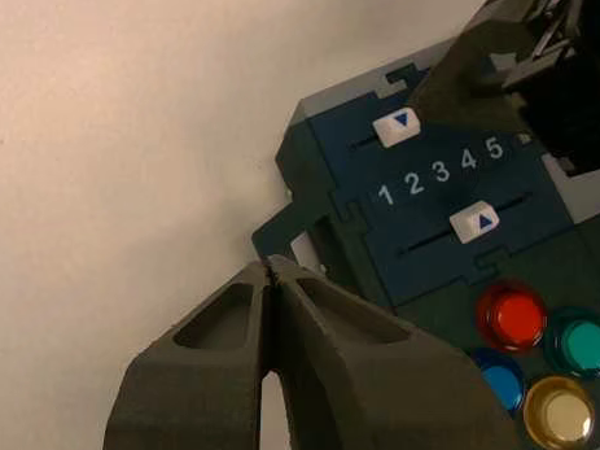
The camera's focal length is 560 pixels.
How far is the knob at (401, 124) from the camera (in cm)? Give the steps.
Actual size: about 2.1 cm
Edge pixels: (377, 136), (417, 118)
Apparent size = sqrt((417 - 377)^2 + (136 - 118)^2) = 44 px
Distance from the camera = focal length * actual size / apparent size = 560 * 2.1 / 44 = 26.7 cm
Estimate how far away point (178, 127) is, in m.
0.364
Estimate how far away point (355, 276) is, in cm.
26.5
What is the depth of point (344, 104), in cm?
27.8
